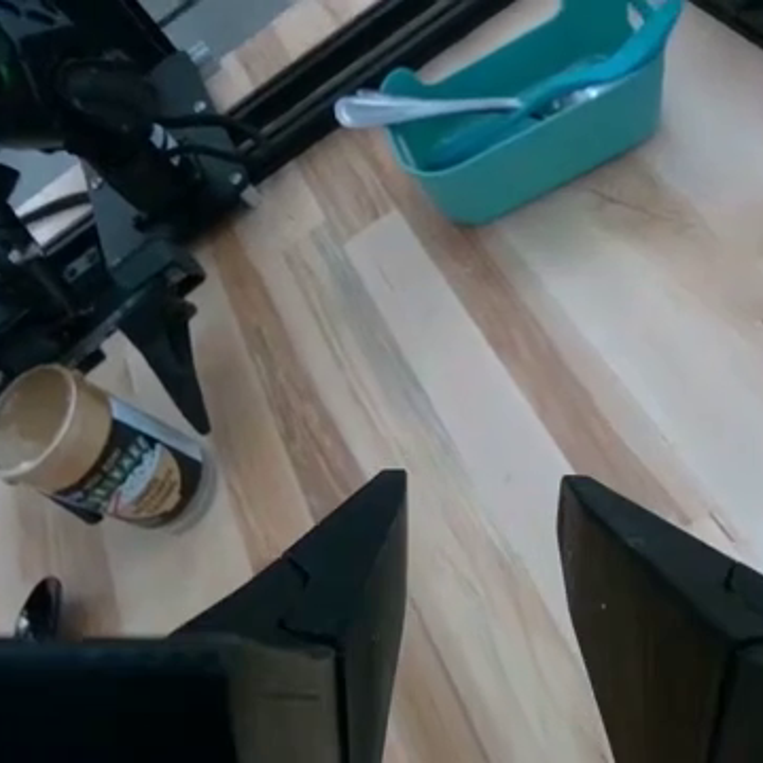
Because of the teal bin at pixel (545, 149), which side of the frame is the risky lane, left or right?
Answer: right
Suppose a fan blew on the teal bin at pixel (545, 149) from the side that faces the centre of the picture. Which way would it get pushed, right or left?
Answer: right
